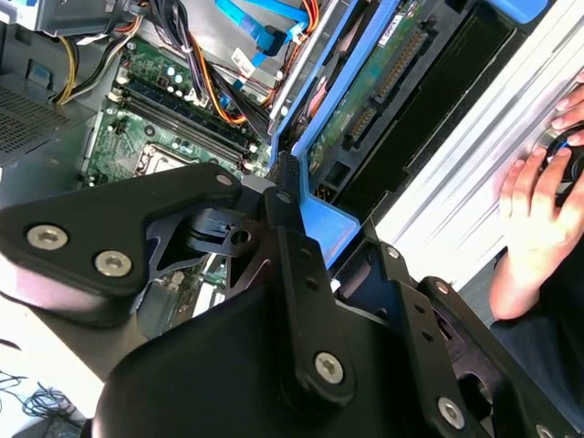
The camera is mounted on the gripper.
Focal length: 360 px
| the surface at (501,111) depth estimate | 40 centimetres |
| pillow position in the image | No pillow visible |
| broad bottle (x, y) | Can't see any broad bottle |
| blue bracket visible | Yes |
